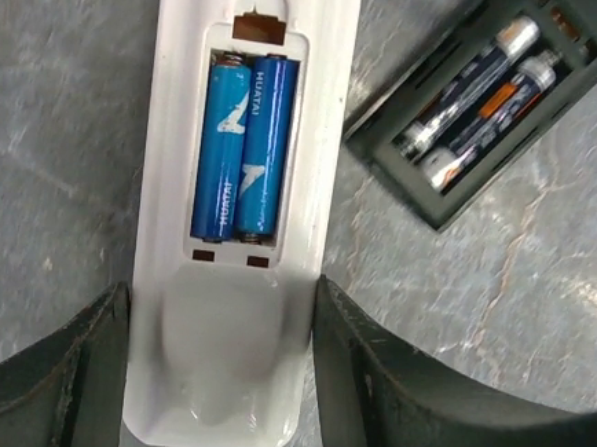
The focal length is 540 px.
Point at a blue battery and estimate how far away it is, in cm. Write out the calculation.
Pixel: (230, 74)
Edge pixels: (210, 240), (233, 54)
Span in pixels = sqrt((233 - 210)**2 + (240 - 54)**2) = 187 px
Physical span ~ 4.5 cm
Depth = focal length * physical span / span in pixels = 540 * 4.5 / 187 = 13.0 cm
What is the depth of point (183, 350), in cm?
13.8
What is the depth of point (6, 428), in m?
0.063
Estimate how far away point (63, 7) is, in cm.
14.2
